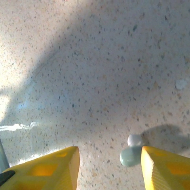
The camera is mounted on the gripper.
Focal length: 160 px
Q1. Along the gripper's forward direction, how far do the fingertips have left to the loose earbud located at (131, 153)?
A1. Close to 2.1 cm.

Q2. Tell me if the tool tip is pointed at the loose earbud located at (131, 153) with no more than 1 cm of miss. Yes or no?
A2. No

